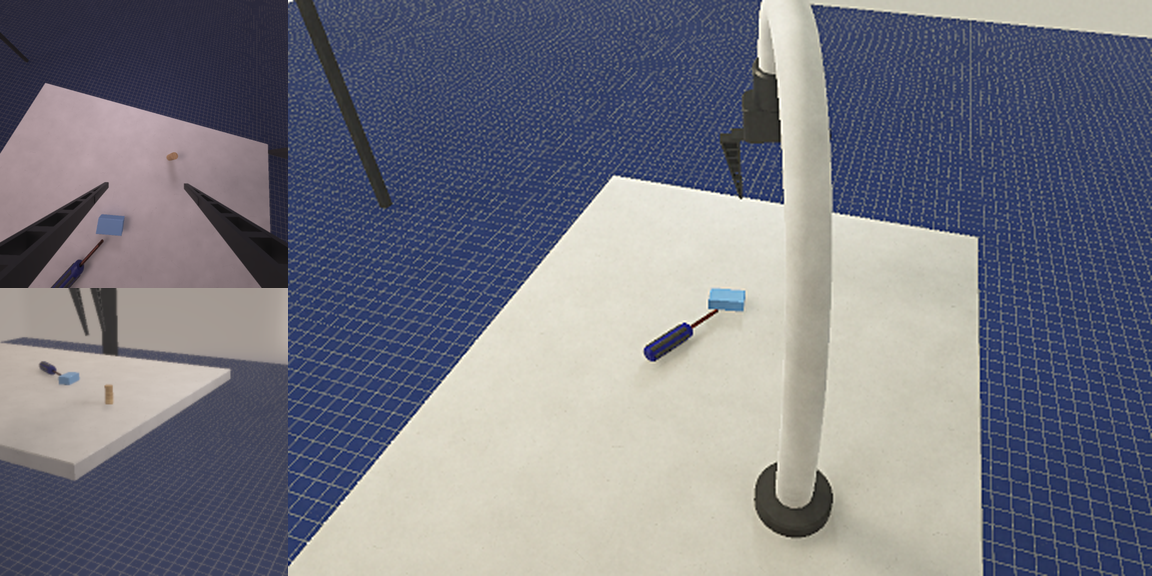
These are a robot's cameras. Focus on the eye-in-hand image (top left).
the screwdriver at (74, 271) z distance from camera (centimetres) = 19.3
depth of the block at (110, 225) (centimetres) = 21.7
distance from camera to pixel (56, 253) (centimetres) = 21.7
lens-to-pixel (238, 128) distance (centimetres) = 129.6
pixel (141, 119) depth estimate (centimetres) = 30.1
farther target (pixel (165, 170), pixel (270, 74)) = pixel (270, 74)
shallower of pixel (101, 260) and pixel (111, 27) = pixel (101, 260)
the cylinder at (172, 156) observed depth (centimetres) = 23.8
